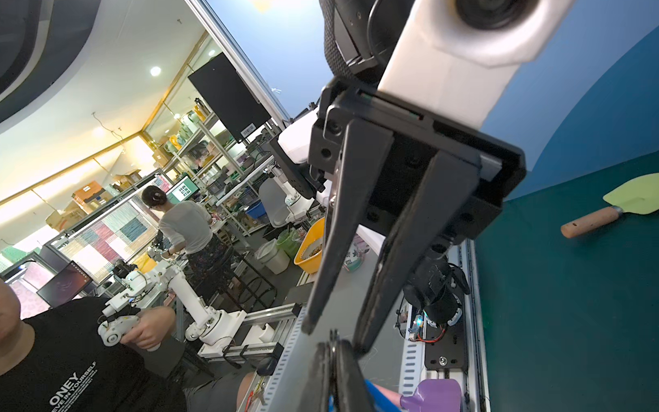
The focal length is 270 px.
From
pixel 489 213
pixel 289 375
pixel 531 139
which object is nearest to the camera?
pixel 489 213

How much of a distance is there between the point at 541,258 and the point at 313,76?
1.994 ft

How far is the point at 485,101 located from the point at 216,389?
3.415 ft

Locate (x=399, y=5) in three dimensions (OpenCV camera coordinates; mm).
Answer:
(40, -109, 155)

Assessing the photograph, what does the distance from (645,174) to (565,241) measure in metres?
0.17

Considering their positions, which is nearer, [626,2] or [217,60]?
[626,2]

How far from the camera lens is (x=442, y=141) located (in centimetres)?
10.7

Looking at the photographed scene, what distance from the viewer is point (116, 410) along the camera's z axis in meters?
0.73

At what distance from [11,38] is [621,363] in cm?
379.0

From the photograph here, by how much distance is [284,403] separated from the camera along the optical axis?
24.56 inches

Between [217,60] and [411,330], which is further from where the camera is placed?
[217,60]

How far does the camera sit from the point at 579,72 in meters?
0.51

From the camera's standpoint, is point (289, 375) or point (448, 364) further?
point (289, 375)

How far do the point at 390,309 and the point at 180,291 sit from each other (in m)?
1.02

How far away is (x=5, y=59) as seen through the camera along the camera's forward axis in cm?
230.8

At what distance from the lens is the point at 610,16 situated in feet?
1.50

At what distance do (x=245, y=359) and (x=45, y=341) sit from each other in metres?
0.48

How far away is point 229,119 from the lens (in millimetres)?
891

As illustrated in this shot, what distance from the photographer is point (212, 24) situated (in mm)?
682

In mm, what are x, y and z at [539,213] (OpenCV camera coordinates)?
(433, 13, 565)

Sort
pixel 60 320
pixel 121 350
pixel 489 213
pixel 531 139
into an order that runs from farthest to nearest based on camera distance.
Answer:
pixel 121 350, pixel 60 320, pixel 531 139, pixel 489 213

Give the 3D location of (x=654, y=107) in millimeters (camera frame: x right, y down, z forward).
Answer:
(591, -167, 489)

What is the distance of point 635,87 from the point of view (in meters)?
0.49
